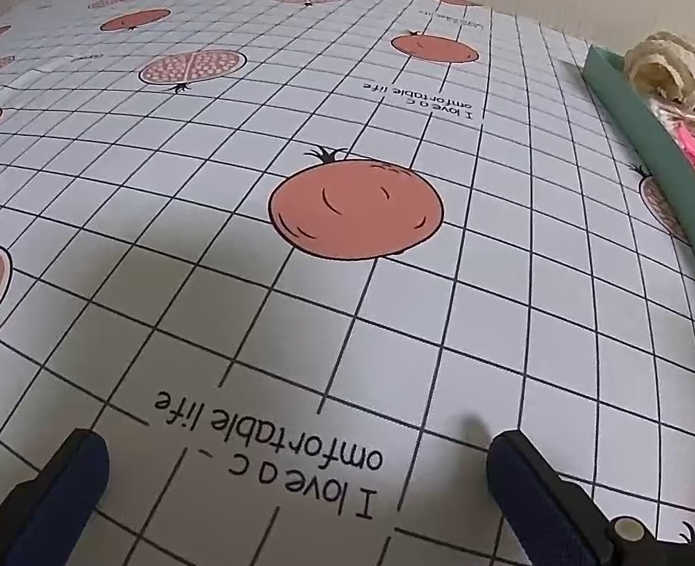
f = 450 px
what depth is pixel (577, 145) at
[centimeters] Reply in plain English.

Pixel (577, 145) lies at roughly 23.8 centimeters from the camera.

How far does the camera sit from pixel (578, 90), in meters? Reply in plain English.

Looking through the camera, pixel (578, 90) is about 0.304 meters away.

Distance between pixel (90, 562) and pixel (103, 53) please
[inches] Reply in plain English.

Straight-line distance, pixel (90, 562) to pixel (103, 53): 14.1 inches.

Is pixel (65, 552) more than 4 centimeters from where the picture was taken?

yes

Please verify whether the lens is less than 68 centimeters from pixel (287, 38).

yes

